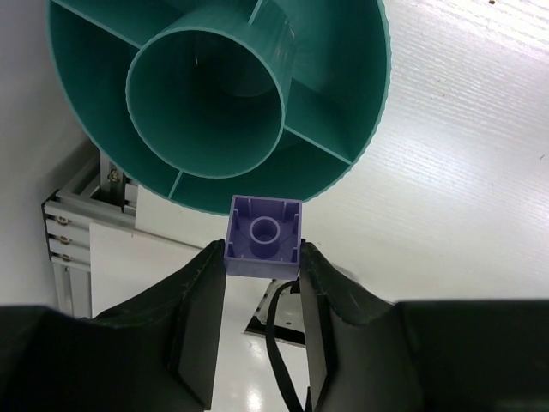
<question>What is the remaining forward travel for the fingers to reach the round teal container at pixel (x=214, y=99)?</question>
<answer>10.0 cm more.</answer>
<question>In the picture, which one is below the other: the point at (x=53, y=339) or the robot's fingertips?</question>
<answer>In the picture, the point at (x=53, y=339) is below the robot's fingertips.</answer>
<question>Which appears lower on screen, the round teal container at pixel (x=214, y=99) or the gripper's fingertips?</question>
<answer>In the image, the gripper's fingertips appear lower than the round teal container at pixel (x=214, y=99).</answer>
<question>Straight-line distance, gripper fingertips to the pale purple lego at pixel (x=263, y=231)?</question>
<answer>The pale purple lego at pixel (x=263, y=231) is 0.8 cm away.</answer>
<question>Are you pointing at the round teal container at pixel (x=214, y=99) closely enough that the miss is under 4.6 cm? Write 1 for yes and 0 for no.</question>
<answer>1</answer>
